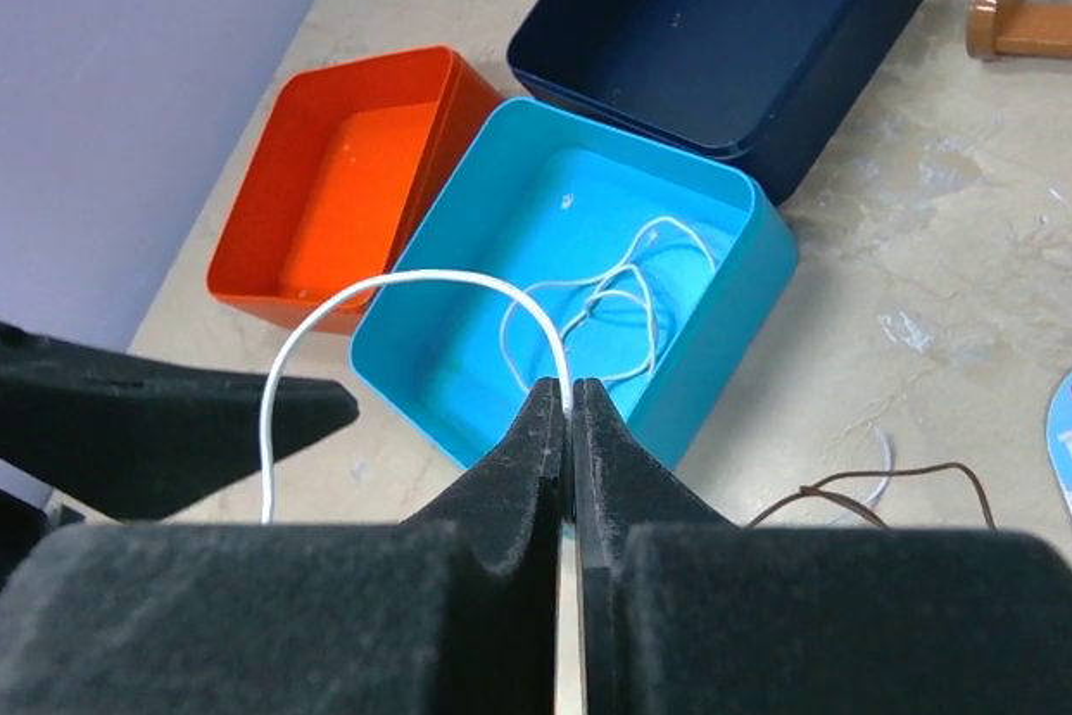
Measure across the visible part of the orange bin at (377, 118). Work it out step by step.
Real span ≈ 20.8 cm
Opposite edges: (250, 311), (420, 49)
Span in the image = √((420 - 250)² + (311 - 49)²) = 312 px
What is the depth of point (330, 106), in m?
0.592
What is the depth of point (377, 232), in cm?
53.9
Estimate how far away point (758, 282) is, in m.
0.343
